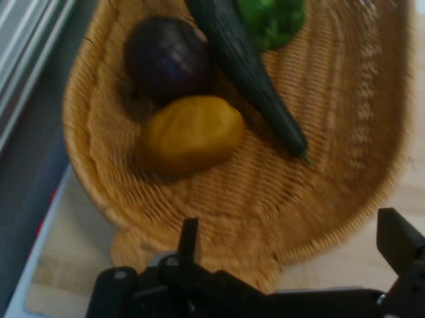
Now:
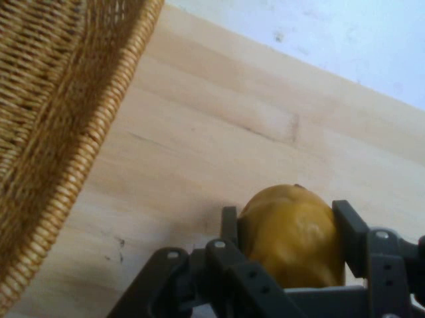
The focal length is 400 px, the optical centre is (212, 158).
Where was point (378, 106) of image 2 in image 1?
out of view
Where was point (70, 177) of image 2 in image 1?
[407, 96]
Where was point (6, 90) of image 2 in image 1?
[314, 79]
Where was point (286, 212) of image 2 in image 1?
out of view
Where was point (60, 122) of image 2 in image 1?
[352, 89]
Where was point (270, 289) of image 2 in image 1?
on the gripper
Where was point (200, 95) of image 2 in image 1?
out of view
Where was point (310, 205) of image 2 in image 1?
out of view
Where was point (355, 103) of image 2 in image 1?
out of view
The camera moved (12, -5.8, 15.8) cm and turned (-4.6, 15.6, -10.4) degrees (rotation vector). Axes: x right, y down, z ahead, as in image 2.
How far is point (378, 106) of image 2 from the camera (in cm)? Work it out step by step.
Match in image 1: out of view, so can't triangulate
Depth ≈ 30.5 cm
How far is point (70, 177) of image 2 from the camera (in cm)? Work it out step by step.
Match in image 1: (407, 96)
Lens distortion: small
Corrected for the turn = (407, 96) rotated by (4.6, -15.6, 10.4) degrees = (297, 94)
Disparity in x = 297 − 70 = 227 px
Pixels from centre = 297 − 212 = 85 px
Depth = (focal length × move right − pixels from centre × move ahead) / disparity = (400 × 12 − 85 × 15.8) / 227 = (4800 − 1343) / 227 = 3457 / 227 = 15.2 cm
